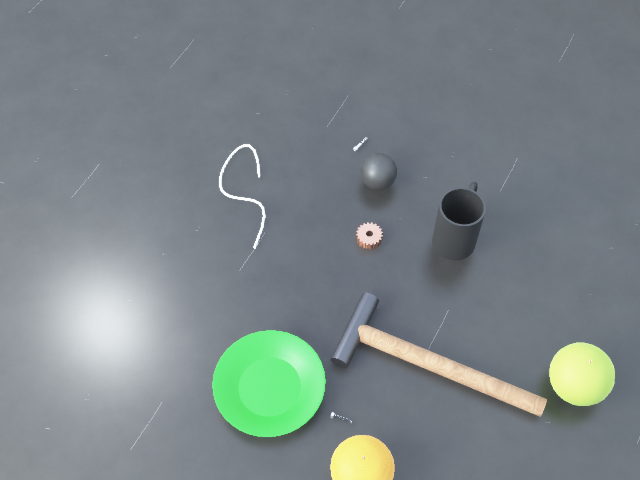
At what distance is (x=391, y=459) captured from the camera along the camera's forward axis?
3.475 ft

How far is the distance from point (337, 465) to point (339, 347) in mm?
177

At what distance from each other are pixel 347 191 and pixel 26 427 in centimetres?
57.7

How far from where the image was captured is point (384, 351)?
3.876 feet

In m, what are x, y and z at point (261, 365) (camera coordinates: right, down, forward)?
(-0.081, 0.174, 1.179)

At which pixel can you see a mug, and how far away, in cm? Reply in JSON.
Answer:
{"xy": [459, 211], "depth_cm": 126.4}

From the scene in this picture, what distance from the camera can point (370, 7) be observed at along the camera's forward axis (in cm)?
153.5

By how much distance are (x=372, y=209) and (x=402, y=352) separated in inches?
9.88

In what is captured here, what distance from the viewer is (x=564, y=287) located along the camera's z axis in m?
1.242

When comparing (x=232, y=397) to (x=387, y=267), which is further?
(x=387, y=267)

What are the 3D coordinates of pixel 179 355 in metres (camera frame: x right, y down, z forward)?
(-0.197, 0.162, 1.192)

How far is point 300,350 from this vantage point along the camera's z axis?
117.7 cm

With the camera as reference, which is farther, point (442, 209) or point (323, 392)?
point (442, 209)

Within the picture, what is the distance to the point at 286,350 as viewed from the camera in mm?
1183

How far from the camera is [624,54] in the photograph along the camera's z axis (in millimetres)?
1472

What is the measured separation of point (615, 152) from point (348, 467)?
27.09 inches

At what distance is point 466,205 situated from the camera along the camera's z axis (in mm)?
1246

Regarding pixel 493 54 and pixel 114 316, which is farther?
pixel 493 54
